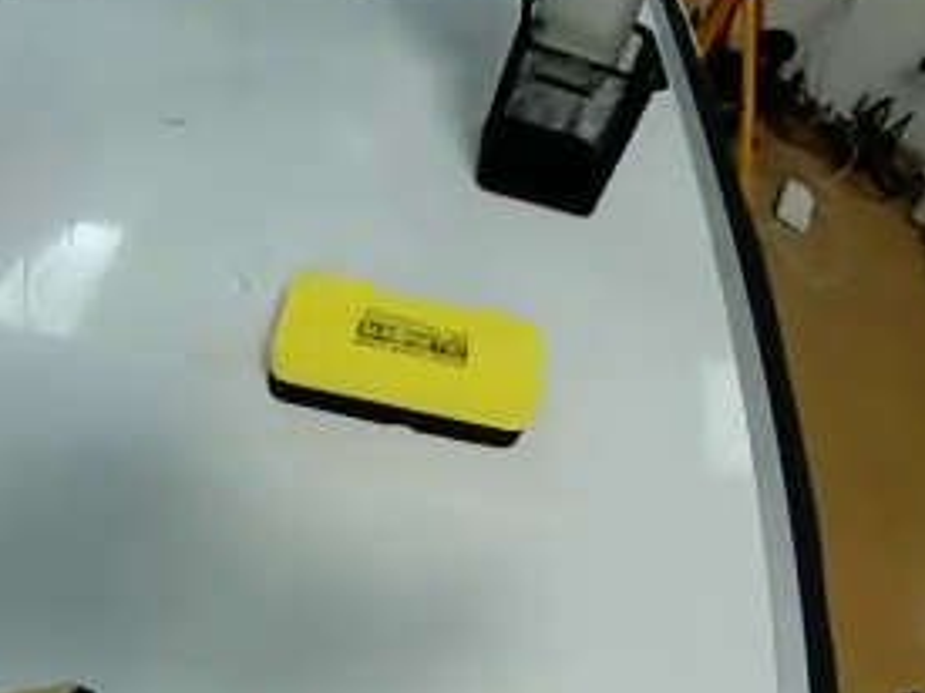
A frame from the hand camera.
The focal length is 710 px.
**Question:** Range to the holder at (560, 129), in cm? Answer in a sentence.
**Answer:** In camera coordinates, the holder at (560, 129) has a depth of 35.6 cm.

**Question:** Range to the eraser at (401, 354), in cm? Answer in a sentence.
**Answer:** In camera coordinates, the eraser at (401, 354) has a depth of 28.3 cm.

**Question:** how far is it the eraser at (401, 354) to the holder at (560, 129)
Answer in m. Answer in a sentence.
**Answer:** The vector from the eraser at (401, 354) to the holder at (560, 129) has a length of 0.161 m.

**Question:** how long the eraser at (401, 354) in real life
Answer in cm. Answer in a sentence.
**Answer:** The span of the eraser at (401, 354) along its longest direction is 11.1 cm.

